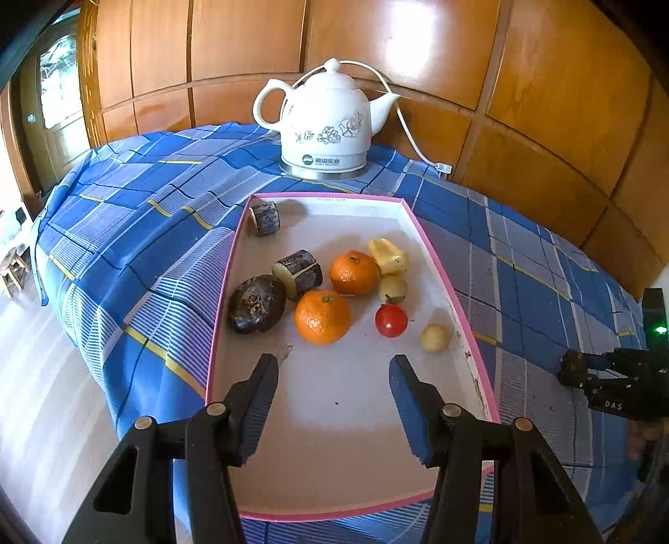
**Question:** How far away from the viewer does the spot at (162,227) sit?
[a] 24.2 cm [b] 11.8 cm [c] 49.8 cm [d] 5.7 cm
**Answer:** [a]

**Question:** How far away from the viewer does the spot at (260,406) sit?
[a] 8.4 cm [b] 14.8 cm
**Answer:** [a]

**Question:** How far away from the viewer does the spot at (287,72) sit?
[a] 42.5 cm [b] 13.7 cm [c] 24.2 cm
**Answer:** [a]

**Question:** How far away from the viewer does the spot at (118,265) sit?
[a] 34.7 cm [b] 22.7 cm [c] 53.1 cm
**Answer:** [b]

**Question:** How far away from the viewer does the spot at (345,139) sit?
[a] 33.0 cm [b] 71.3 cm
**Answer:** [a]

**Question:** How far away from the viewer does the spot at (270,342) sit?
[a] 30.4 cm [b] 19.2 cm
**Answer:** [b]

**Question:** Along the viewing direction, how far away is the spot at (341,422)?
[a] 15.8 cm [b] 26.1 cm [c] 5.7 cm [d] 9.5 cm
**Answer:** [a]

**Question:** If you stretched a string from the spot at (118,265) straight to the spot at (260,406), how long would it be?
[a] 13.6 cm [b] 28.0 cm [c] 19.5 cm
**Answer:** [b]

